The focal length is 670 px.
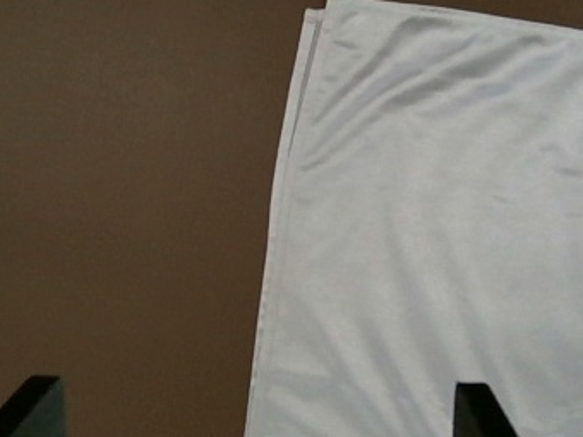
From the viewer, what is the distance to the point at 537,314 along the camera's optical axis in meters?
0.57

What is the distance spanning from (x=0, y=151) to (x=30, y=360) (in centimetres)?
19.8

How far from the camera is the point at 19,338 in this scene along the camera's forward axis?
2.086ft

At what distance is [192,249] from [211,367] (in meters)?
0.11

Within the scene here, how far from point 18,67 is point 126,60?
0.11 metres

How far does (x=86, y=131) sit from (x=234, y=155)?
0.464 ft

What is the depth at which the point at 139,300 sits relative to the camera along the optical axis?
2.033 feet

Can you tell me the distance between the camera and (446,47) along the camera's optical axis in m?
0.56

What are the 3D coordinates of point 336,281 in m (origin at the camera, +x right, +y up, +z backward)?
(0.040, -0.055, -0.594)

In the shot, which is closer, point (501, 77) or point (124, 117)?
point (501, 77)

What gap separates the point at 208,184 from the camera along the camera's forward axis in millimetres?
604

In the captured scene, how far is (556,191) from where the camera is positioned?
0.56m

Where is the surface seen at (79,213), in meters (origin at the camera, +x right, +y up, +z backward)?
(-0.196, 0.006, -0.621)

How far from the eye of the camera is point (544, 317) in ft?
1.89

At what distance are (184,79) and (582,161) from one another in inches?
14.05

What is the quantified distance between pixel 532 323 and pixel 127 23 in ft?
1.47

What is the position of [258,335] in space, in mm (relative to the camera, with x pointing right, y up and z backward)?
(-30, -103, -608)

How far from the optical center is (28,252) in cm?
62.9

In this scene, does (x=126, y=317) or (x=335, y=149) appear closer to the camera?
(x=335, y=149)

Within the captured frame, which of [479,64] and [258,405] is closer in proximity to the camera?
[479,64]

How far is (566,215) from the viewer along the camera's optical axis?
0.56 metres
